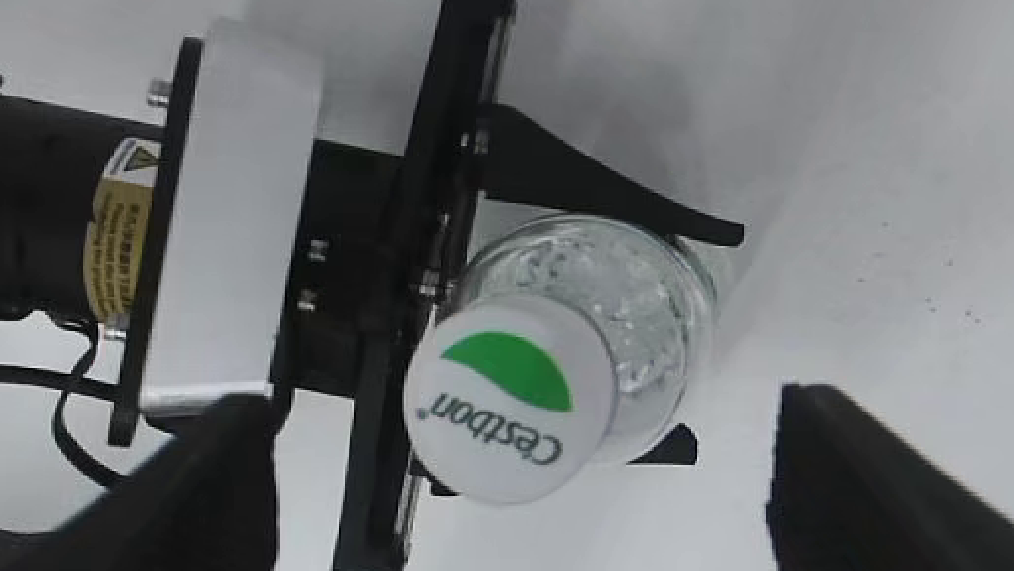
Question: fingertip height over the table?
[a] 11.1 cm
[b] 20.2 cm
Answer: b

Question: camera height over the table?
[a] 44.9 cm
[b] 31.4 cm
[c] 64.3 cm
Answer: b

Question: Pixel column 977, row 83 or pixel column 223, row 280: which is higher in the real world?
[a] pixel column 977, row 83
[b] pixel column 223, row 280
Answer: b

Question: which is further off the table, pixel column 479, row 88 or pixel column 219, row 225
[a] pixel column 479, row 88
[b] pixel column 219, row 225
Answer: b

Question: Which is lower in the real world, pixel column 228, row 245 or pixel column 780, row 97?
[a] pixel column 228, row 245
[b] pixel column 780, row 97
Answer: b

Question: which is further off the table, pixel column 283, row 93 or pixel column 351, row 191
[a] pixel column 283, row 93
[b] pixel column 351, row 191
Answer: a

